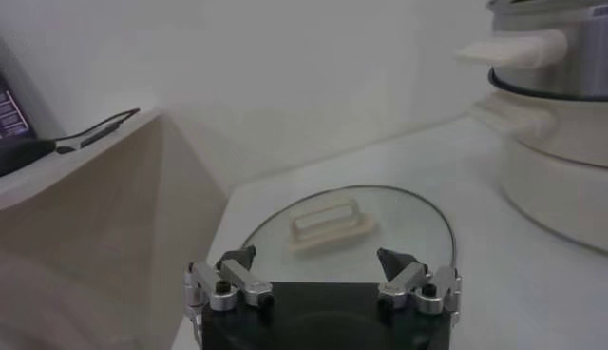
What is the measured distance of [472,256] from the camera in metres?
0.32

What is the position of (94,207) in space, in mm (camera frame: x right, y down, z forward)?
(-453, 67, 665)

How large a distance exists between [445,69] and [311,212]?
0.40m

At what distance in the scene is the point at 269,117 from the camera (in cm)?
60.1

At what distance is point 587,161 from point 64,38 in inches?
28.74

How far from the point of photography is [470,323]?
26.1 centimetres

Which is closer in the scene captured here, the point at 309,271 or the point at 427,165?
the point at 309,271

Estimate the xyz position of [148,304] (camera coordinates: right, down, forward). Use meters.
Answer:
(-0.399, 0.326, 0.788)

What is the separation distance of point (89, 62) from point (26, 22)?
0.339 feet

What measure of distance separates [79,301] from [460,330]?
88.2 cm

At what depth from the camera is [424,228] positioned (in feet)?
1.23

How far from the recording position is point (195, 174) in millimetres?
647

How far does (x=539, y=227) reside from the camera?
1.059 ft

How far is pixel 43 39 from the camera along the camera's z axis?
1.728 ft

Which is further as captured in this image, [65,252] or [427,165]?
[65,252]

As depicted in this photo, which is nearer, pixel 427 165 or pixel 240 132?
pixel 427 165

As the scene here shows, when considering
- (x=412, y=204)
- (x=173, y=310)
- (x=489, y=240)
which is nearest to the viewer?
(x=489, y=240)

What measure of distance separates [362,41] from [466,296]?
0.44 meters

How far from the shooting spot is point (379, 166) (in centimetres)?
54.0

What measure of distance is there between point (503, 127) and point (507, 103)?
0.117 feet

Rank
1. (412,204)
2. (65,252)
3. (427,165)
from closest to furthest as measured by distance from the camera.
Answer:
(412,204) < (427,165) < (65,252)

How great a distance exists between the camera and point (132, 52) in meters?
0.54

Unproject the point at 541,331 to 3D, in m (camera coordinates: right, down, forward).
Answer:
(0.182, 0.120, 0.239)
